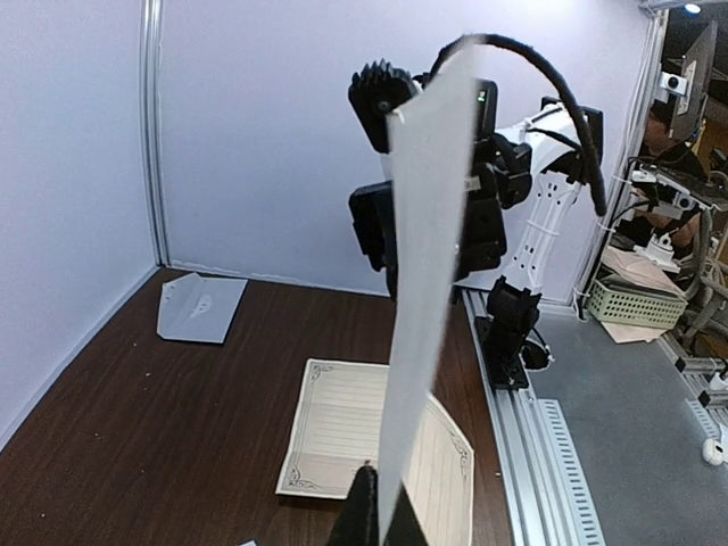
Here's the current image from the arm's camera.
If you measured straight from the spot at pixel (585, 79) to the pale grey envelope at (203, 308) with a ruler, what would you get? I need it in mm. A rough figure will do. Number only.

875

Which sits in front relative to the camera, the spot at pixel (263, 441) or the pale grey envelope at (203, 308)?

spot at pixel (263, 441)

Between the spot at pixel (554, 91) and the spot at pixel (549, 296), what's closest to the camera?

spot at pixel (554, 91)

